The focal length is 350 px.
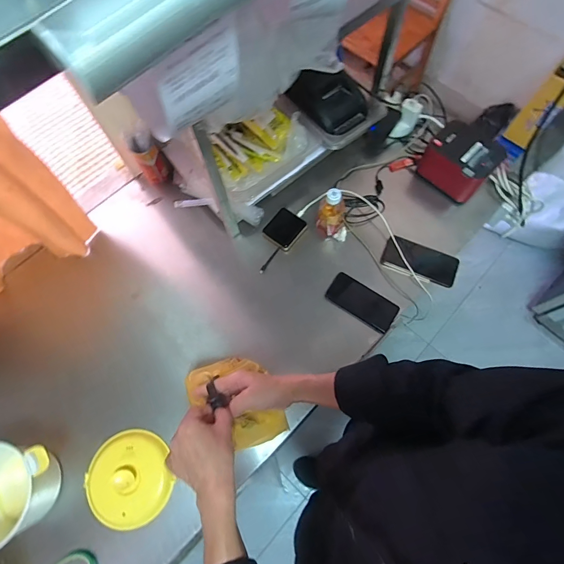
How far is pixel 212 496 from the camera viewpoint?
43.8 cm

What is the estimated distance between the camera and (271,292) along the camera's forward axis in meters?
0.97

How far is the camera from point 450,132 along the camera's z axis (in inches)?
33.46

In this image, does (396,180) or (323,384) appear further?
(396,180)

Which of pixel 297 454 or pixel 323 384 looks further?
pixel 297 454

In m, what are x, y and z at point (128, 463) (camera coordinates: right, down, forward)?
(-0.304, 0.361, 0.693)

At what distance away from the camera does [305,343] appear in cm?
92.5

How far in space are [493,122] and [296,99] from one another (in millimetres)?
1327

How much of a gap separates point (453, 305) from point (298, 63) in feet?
4.41

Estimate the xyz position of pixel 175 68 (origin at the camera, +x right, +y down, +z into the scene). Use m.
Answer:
(-0.055, -0.111, 0.181)

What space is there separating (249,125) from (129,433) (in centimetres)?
72.5

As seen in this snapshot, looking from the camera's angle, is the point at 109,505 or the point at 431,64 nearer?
the point at 109,505

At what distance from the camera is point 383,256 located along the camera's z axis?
841 millimetres

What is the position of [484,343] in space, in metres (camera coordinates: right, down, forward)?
(0.891, 0.271, 1.536)

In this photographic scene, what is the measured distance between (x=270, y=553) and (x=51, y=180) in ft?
4.51

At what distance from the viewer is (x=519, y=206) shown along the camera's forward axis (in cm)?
87.9

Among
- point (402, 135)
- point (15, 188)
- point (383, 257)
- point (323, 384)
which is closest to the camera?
point (323, 384)

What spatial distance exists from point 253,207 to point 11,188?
464 millimetres

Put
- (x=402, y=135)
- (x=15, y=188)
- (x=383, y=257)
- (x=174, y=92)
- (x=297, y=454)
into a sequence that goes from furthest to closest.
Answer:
(x=297, y=454) > (x=402, y=135) > (x=383, y=257) > (x=15, y=188) > (x=174, y=92)

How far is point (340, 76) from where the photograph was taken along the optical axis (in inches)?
32.07

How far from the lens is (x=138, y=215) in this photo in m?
0.93

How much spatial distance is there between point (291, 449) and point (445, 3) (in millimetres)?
2044

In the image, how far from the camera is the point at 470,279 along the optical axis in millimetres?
1595
